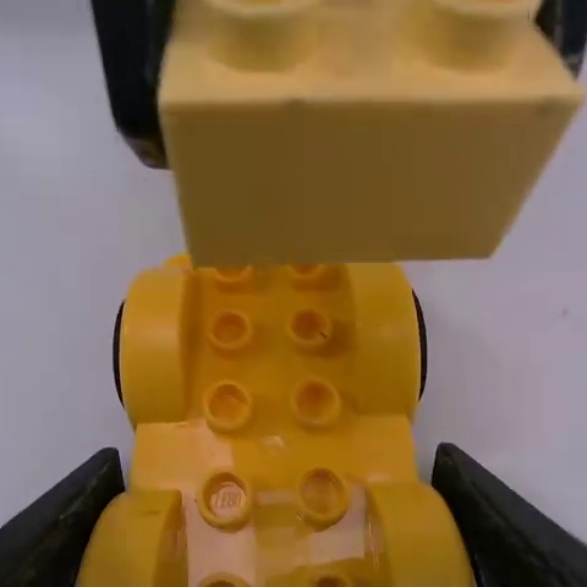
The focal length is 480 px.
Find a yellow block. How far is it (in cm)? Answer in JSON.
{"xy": [339, 129], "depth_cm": 3.8}
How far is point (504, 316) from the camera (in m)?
0.125
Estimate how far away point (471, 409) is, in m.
0.111
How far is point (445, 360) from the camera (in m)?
0.118
